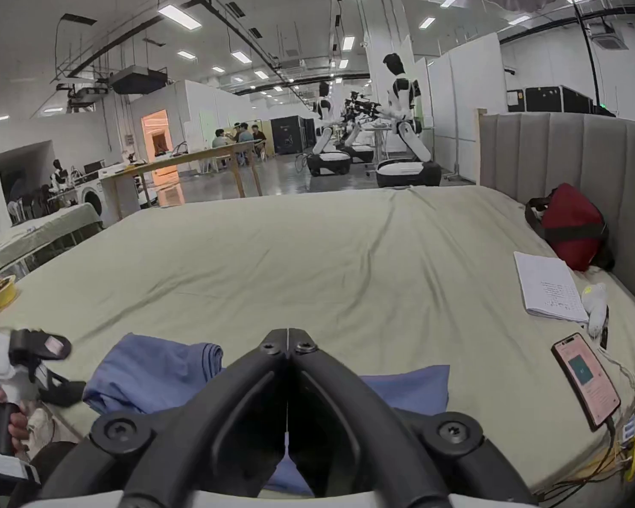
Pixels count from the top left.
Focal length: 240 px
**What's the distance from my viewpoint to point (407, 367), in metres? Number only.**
0.285

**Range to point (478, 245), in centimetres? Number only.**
53.0

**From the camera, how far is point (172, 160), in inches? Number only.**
71.3

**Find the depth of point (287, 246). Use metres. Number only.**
0.630

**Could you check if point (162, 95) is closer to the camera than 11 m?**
Yes

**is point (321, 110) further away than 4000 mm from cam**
No

